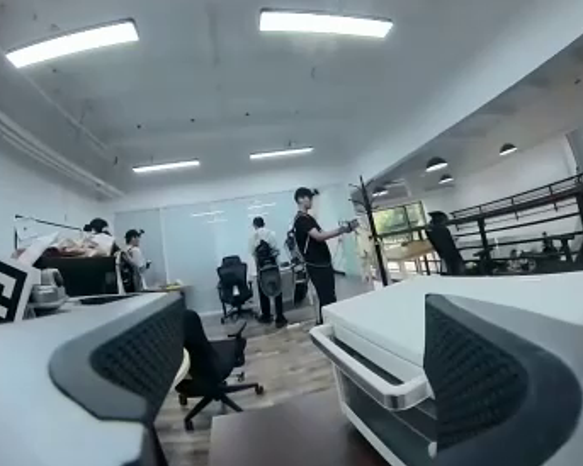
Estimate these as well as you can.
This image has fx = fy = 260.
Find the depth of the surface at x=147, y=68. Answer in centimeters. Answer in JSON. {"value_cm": 268.4}
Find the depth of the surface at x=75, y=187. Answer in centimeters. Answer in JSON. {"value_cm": 403.6}
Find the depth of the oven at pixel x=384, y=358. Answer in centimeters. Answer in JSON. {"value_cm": 31.8}
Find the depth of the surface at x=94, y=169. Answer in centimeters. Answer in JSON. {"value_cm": 422.6}
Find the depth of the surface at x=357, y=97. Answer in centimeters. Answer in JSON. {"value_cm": 430.1}
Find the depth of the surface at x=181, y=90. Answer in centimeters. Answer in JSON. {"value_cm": 332.3}
